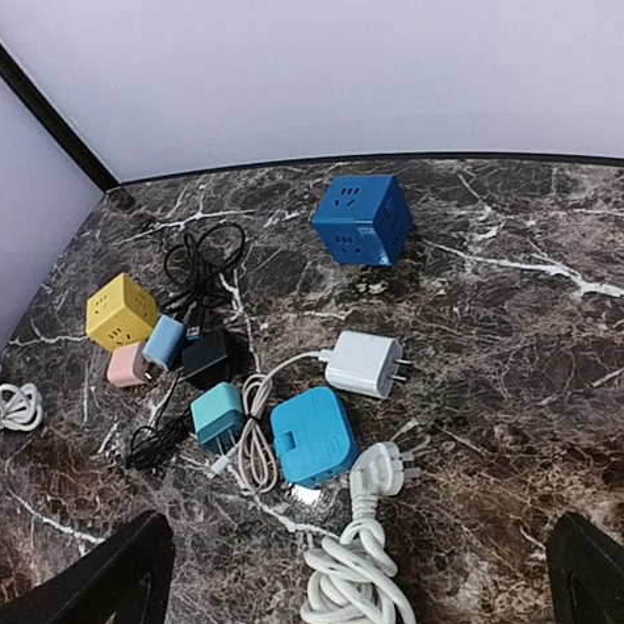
Give the along-axis distance from the fingertip plane to the white three-pin plug at [382, 467]. I need it in inches.
5.4 in
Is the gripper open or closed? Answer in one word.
Open
Give the along-axis distance from the fingertip plane to the blue adapter at [312, 436]. I need it in inches.
7.0 in
Measure the sideways offset of the white three-pin plug at [382, 467] from the jaws. I need it in inches.
0.5 in right
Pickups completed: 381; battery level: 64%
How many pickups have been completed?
381 pickups
Figure out whether the small teal charger at [217, 417] lies left or right of the hand.
left
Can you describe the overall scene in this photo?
Several chargers, plugs, cube-shaped power sockets and coiled cables are spread over a dark marbled surface with white veins. Pale walls or panels rise behind and to the left. Dark gripper fingers show at the bottom corners.
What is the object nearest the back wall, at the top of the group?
A blue cube power socket
